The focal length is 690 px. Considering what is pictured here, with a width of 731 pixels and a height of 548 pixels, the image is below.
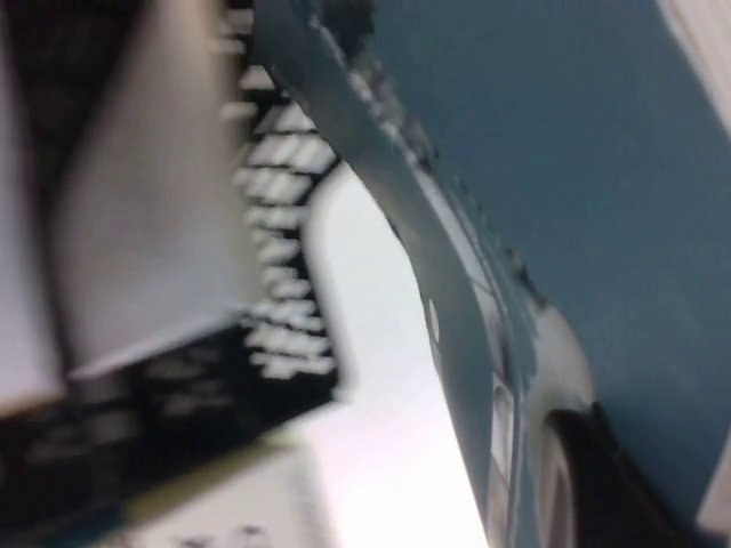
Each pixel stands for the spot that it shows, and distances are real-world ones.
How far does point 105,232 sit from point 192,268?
67 millimetres

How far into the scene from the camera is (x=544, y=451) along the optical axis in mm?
112

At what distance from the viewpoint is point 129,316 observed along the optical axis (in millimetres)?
256

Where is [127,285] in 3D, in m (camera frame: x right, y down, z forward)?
(-0.086, 0.001, 0.254)

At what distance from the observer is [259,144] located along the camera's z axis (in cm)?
44.4

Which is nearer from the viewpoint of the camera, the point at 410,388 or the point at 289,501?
the point at 289,501

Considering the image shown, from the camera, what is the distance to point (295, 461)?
396 mm

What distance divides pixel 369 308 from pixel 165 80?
18.28 inches

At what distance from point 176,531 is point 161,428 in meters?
0.084

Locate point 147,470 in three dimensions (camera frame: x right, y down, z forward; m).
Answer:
(-0.110, 0.097, 0.360)

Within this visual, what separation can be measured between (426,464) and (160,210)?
50.3cm

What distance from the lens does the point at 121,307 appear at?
261 millimetres

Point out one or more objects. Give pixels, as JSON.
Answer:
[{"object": "stand", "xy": [274, 343]}]

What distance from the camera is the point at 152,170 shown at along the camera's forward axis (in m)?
0.224

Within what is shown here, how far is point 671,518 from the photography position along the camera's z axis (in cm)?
7.6

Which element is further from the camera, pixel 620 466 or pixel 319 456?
pixel 319 456

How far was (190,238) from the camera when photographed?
21.2cm

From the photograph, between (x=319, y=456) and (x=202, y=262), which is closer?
(x=202, y=262)
